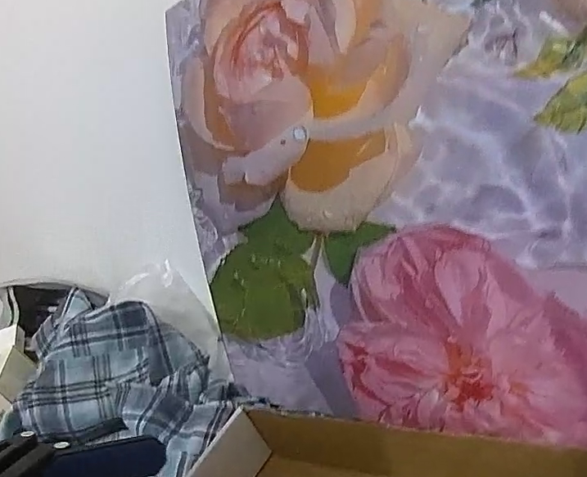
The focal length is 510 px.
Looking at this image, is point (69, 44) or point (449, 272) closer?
point (449, 272)

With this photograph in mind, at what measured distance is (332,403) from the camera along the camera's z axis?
0.31 meters

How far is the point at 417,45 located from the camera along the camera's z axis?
22.3cm

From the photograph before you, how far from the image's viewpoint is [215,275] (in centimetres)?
35.3

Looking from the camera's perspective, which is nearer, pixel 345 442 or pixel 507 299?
pixel 507 299

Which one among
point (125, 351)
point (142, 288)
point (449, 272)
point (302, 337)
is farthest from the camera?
point (142, 288)

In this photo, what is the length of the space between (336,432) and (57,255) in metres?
0.49

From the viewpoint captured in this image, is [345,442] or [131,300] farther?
[131,300]

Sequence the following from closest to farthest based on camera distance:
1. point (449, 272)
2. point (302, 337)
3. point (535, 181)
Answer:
point (535, 181) → point (449, 272) → point (302, 337)

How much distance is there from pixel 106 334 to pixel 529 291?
0.35 meters

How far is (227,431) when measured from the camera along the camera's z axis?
26.9cm

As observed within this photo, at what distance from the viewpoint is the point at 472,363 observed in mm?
238

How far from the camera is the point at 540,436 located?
21.9cm

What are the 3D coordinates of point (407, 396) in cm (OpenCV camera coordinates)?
(6.4, 8.9, 27.0)

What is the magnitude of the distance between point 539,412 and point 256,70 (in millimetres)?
247

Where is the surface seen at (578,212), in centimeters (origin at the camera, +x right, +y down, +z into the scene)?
(11.8, -1.6, 19.0)

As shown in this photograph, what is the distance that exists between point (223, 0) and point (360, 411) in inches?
10.86

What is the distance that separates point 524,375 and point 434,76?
151 millimetres

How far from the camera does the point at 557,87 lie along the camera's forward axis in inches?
7.30

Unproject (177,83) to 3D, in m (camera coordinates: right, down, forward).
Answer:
(-0.085, -0.111, 0.340)

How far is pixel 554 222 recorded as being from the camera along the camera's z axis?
0.649 ft

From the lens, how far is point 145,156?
0.42 m

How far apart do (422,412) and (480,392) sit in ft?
0.14
